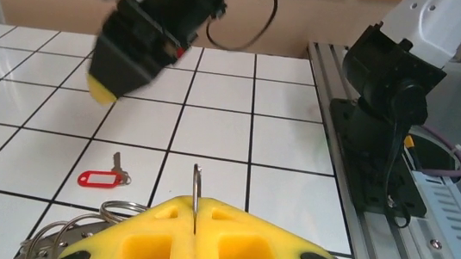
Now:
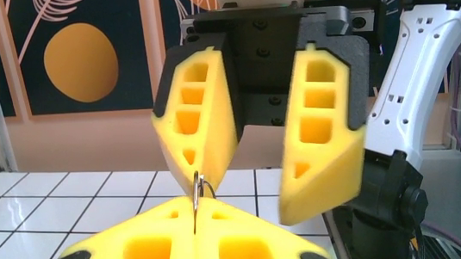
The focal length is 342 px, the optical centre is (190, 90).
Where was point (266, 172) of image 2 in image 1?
[268, 59]
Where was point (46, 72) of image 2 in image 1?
out of view
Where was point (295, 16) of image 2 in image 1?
out of view
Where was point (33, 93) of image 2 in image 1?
out of view
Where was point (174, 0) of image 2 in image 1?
out of view
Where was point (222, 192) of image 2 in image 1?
[220, 70]
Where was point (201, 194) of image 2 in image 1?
moved
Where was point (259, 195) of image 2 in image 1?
[258, 79]
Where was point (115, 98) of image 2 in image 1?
out of view
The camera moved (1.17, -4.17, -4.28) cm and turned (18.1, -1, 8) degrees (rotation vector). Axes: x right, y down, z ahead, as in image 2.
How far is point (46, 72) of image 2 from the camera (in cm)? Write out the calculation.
In image 1: out of view, so can't triangulate
Depth ~ 78.2 cm
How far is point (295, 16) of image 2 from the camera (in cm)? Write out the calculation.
In image 1: out of view, so can't triangulate
Depth ~ 15.0 cm
